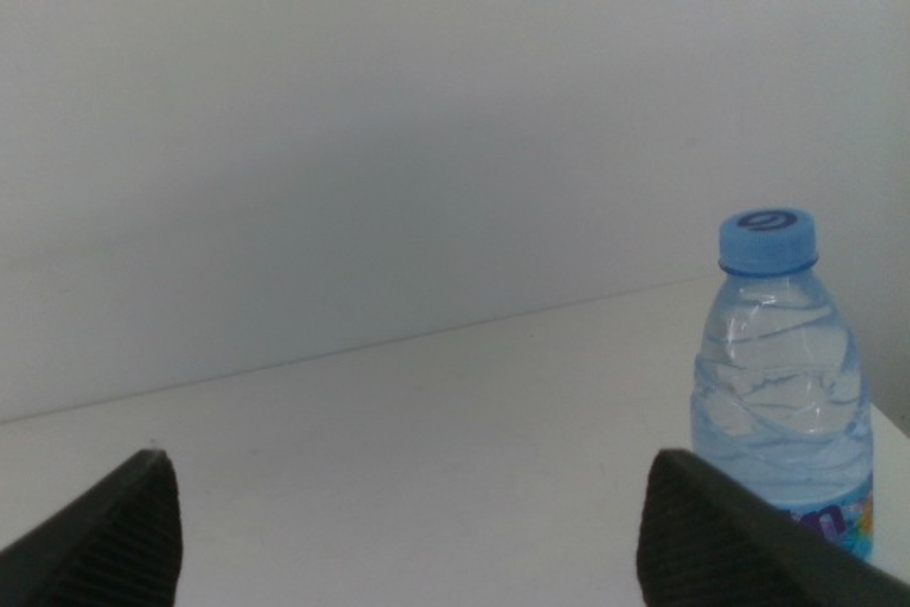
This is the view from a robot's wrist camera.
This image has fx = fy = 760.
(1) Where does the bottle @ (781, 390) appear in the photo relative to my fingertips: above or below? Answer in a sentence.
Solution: The bottle @ (781, 390) appears above the fingertips in the photo.
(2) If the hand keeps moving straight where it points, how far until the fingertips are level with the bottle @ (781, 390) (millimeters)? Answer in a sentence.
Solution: Projected onto the approach axis, the distance from the fingertips to the bottle @ (781, 390) comes to 151 mm.
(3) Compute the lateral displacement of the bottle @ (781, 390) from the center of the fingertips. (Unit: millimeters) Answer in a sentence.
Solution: The sideways correction needed to align the end effector with the bottle @ (781, 390) is 142 mm right.
